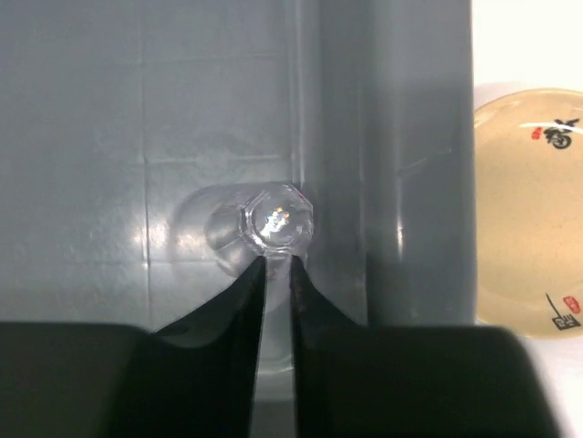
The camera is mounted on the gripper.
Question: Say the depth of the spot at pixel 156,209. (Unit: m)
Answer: 0.239 metres

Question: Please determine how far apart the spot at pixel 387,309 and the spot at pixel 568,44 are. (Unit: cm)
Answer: 23.4 centimetres

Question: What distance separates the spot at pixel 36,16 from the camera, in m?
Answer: 0.243 metres

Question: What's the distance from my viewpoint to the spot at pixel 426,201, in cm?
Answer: 8.9 centimetres

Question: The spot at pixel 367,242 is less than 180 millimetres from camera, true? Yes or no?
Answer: Yes

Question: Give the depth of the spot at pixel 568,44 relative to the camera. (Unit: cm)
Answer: 22.2 centimetres

